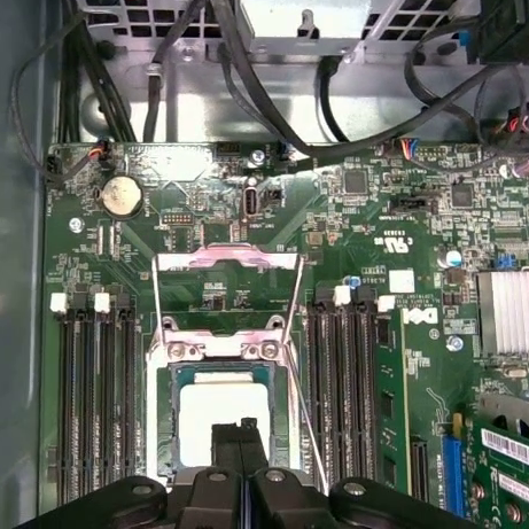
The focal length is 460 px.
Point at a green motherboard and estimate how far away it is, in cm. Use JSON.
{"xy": [390, 241], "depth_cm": 23.9}
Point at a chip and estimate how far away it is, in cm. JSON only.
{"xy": [355, 179], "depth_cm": 24.2}
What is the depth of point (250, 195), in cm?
22.7
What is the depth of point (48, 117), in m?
0.243
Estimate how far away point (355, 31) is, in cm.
16.4
